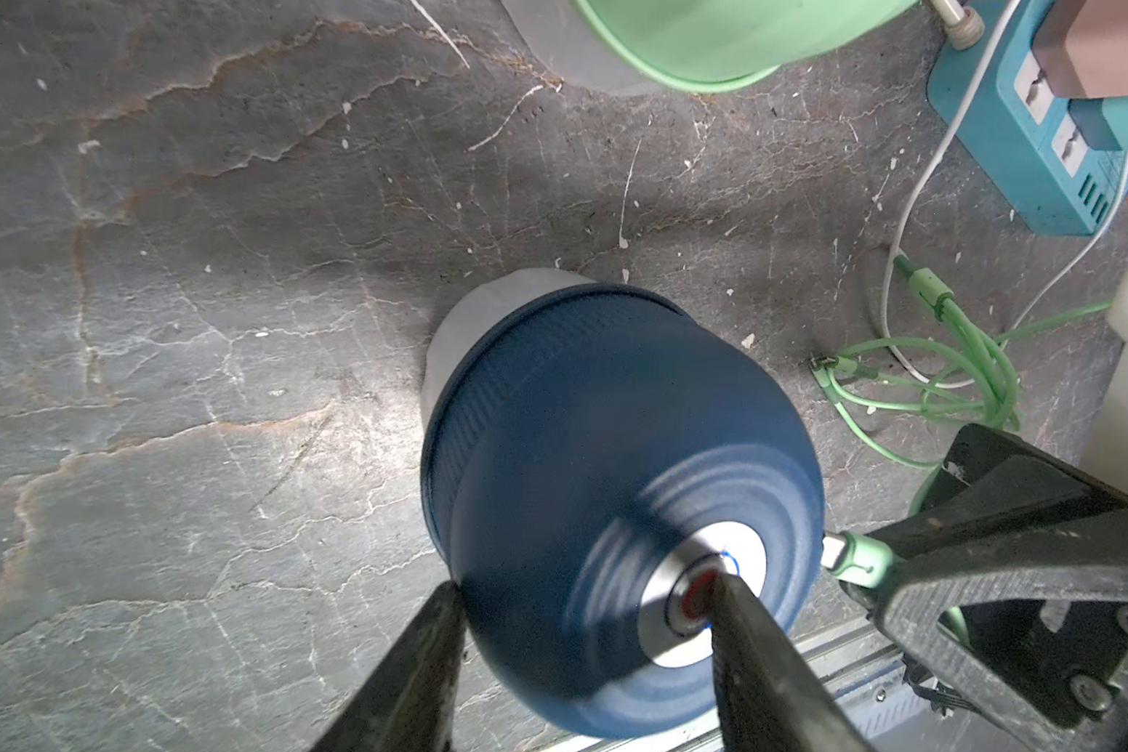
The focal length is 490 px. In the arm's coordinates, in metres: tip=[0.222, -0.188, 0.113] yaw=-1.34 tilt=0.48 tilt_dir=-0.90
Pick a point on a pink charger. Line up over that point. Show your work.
Pink charger: at (1121, 38)
Spot straight below the gripper: (590, 610)
Error right in the image ~ 0.256 m
Error up in the image ~ 0.128 m
Image right, in the arm's axes = (cos(yaw), sin(yaw)) = (cos(-1.34), sin(-1.34)) = (0.229, -0.973)
Image up, in the arm's axes = (-sin(yaw), cos(yaw)) = (0.973, 0.229)
Move = error right * image right + error up * image up = 0.256 * (0.229, -0.973) + 0.128 * (0.973, 0.229) = (0.183, -0.220) m
Target = tip + move = (0.222, -0.188) + (0.183, -0.220) = (0.405, -0.408) m
Distance to move = sqrt(0.183**2 + (-0.220)**2) = 0.286 m
Lined up to begin with (within 0.02 m)? 0.286 >= 0.02, so no
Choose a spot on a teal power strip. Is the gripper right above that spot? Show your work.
Teal power strip: at (1058, 180)
Spot straight below the gripper: (590, 610)
Error right in the image ~ 0.309 m
Error up in the image ~ 0.077 m
Image right, in the arm's axes = (cos(yaw), sin(yaw)) = (cos(-1.34), sin(-1.34)) = (0.229, -0.973)
Image up, in the arm's axes = (-sin(yaw), cos(yaw)) = (0.973, 0.229)
Move = error right * image right + error up * image up = 0.309 * (0.229, -0.973) + 0.077 * (0.973, 0.229) = (0.146, -0.283) m
Target = tip + move = (0.222, -0.188) + (0.146, -0.283) = (0.368, -0.471) m
Distance to move = sqrt(0.146**2 + (-0.283)**2) = 0.318 m
Lined up (within 0.02 m)? 0.318 >= 0.02, so no
